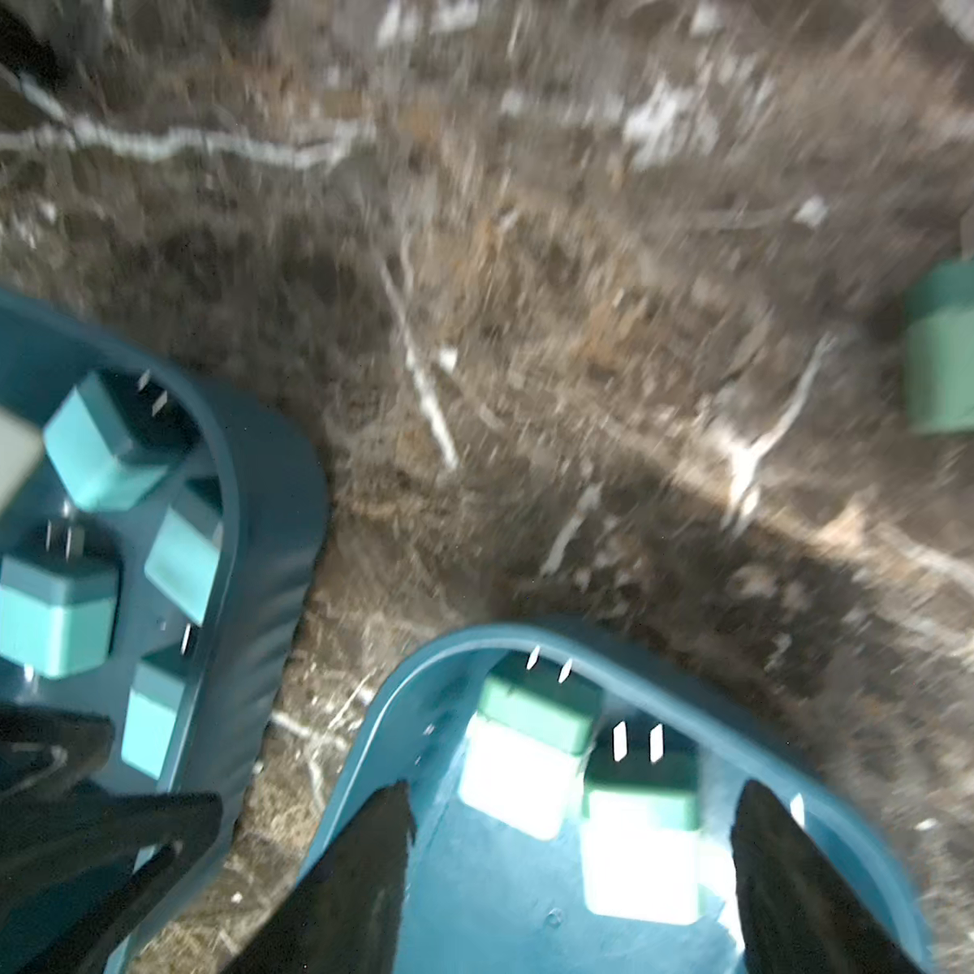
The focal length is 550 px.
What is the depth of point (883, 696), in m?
0.192
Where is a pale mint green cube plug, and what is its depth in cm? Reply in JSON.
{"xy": [58, 596], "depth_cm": 23.5}
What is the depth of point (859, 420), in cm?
19.0
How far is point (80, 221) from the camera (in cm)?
26.1
